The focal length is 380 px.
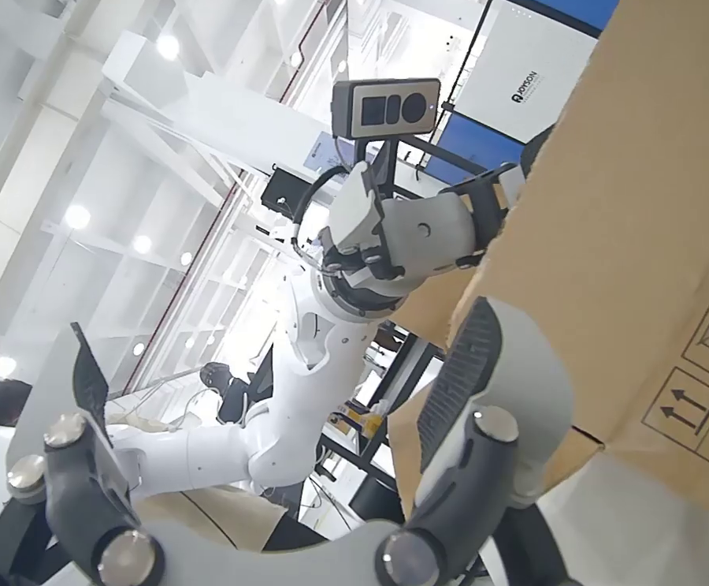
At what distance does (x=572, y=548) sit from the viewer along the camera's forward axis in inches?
16.19

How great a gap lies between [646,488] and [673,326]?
0.823ft

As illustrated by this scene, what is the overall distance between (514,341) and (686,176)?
6.89 inches

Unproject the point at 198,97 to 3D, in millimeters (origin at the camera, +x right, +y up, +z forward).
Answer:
(-1750, 2178, 3945)

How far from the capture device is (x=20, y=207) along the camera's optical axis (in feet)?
11.007

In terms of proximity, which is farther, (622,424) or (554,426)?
(622,424)

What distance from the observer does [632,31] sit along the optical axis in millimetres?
190

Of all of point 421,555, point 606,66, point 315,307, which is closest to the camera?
point 421,555

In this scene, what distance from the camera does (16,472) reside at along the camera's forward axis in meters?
0.065

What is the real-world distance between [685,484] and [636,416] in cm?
4.3

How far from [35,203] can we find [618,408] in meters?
4.761

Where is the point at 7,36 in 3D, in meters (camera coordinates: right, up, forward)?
(-3.394, 2.548, 2.974)

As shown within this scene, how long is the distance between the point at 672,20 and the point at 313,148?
400.5 centimetres

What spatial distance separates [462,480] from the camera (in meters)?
0.071

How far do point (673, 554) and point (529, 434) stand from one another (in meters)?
0.355

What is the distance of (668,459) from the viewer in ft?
0.708

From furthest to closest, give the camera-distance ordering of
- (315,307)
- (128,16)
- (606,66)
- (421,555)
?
1. (128,16)
2. (315,307)
3. (606,66)
4. (421,555)

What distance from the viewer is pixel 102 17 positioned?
3.367 meters

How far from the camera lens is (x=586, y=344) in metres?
0.219

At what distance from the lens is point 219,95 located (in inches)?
154.82

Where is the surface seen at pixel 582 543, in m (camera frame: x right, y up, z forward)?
(0.222, -0.246, 0.404)

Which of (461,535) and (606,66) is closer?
(461,535)

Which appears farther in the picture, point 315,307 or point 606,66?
point 315,307
